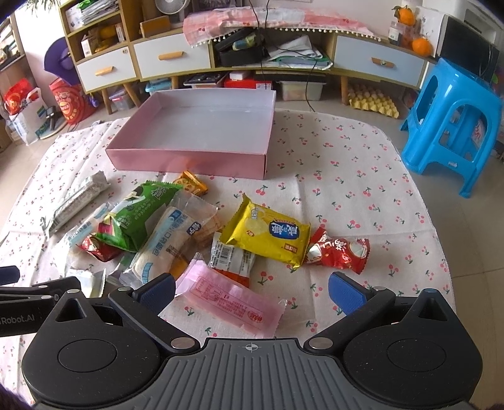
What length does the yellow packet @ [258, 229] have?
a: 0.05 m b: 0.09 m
b
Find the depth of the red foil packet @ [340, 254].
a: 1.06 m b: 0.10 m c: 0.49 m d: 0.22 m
d
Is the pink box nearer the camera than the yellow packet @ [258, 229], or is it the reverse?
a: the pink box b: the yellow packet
b
